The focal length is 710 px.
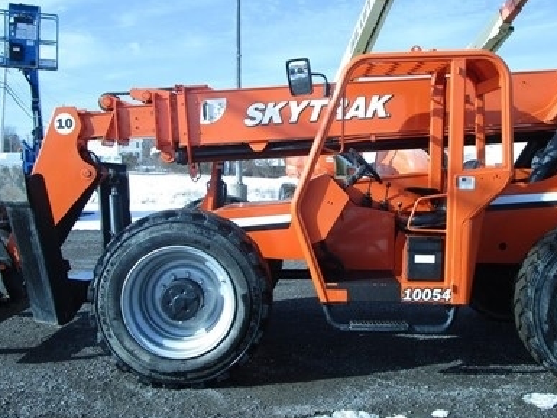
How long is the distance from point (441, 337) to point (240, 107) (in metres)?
2.56

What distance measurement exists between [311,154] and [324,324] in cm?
217

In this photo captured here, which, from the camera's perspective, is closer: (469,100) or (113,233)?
(469,100)

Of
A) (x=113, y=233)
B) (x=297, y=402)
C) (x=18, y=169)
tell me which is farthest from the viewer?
(x=113, y=233)

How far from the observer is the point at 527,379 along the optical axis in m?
4.88

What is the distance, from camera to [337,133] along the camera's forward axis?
549 cm

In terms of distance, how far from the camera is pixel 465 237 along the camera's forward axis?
4.80 m

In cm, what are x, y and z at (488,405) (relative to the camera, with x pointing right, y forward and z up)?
(131, 439, -123)

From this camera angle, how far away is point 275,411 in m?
4.38

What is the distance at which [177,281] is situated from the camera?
4969mm

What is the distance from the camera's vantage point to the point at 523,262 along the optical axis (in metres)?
5.02

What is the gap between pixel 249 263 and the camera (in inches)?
188

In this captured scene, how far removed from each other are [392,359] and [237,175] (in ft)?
44.5

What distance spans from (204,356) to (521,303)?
7.06 feet

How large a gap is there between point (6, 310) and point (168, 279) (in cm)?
170

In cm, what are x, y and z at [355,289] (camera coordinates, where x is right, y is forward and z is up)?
(54, 501, -57)

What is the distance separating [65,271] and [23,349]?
0.73 meters

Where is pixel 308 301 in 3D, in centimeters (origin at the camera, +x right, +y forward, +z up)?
(33, 762, -99)

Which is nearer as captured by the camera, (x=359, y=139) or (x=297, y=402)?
(x=297, y=402)

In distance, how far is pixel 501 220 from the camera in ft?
17.2

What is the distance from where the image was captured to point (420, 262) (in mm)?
5028

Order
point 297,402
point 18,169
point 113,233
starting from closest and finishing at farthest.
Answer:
1. point 297,402
2. point 18,169
3. point 113,233

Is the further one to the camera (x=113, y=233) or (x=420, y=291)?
(x=113, y=233)
